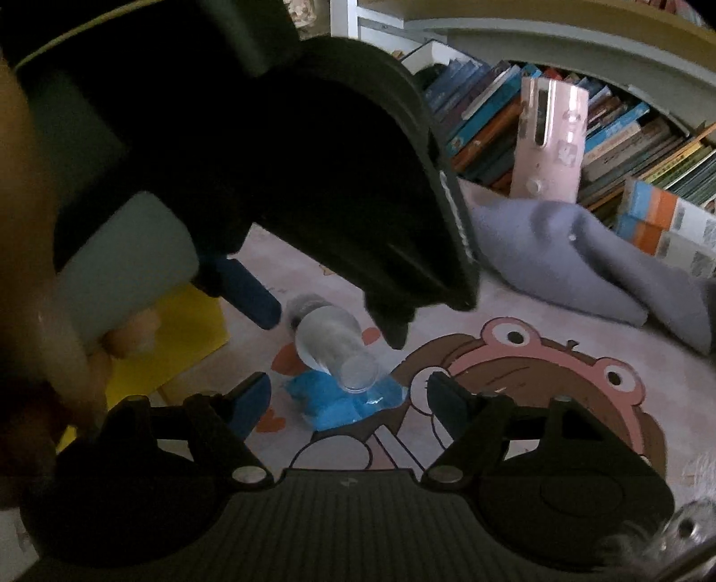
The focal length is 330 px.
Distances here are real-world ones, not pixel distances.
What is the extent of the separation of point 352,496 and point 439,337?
0.620 ft

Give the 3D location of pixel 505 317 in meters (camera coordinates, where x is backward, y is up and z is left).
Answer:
(-0.243, -0.016, -0.126)

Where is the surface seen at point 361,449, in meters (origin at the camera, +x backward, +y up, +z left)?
(-0.155, -0.076, -0.008)

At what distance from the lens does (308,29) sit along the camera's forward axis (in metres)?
0.45

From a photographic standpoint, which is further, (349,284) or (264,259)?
(264,259)

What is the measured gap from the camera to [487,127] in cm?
39.2

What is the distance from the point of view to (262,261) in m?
0.33

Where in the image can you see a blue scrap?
(344, 399)

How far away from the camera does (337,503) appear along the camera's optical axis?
0.05m

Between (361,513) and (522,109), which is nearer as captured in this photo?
(361,513)

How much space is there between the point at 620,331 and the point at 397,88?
0.948ft

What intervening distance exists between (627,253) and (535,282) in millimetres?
107

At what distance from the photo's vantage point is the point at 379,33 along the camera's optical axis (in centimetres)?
44.6

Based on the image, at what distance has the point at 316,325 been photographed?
0.15 metres

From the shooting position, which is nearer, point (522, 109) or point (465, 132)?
point (522, 109)

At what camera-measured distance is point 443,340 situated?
0.22 m

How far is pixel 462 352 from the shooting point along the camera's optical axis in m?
0.21

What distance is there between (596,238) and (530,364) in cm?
14.9
